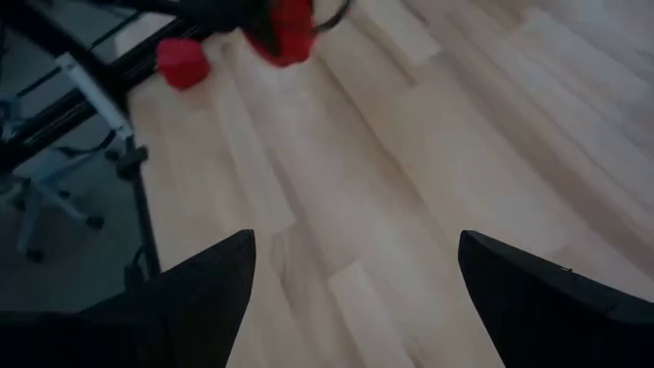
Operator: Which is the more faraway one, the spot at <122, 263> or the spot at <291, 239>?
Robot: The spot at <122, 263>.
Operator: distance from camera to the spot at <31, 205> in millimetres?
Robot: 1781 millimetres.
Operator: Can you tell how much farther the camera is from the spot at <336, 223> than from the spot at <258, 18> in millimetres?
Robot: 83 millimetres.
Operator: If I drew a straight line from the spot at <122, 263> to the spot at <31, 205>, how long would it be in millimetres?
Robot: 751 millimetres.
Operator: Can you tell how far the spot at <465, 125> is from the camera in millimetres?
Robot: 385 millimetres.
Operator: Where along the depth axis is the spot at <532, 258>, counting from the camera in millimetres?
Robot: 85 millimetres.
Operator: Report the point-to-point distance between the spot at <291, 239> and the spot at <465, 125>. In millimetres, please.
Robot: 244 millimetres.
